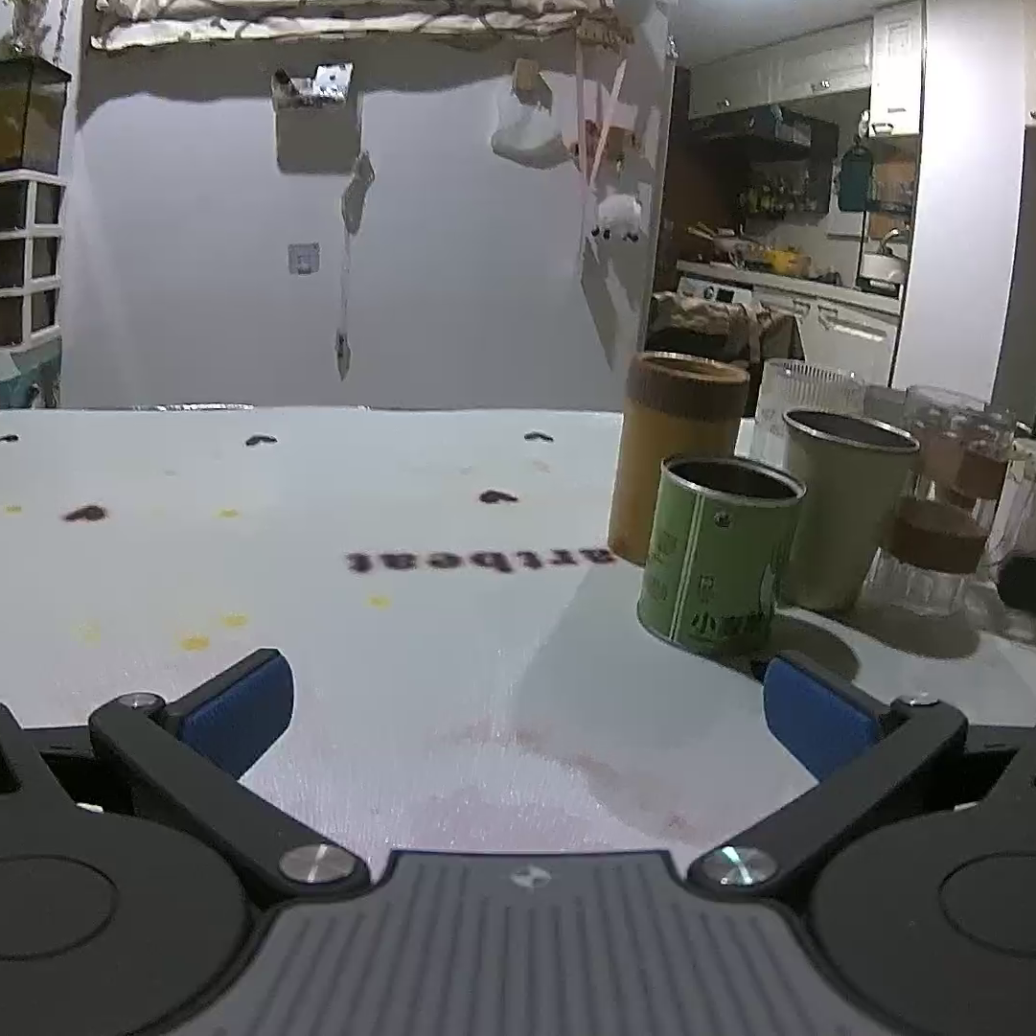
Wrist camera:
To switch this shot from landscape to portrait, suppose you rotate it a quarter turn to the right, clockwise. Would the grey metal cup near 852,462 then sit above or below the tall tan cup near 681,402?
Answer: Below.
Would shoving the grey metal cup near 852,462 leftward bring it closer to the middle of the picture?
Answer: Yes.
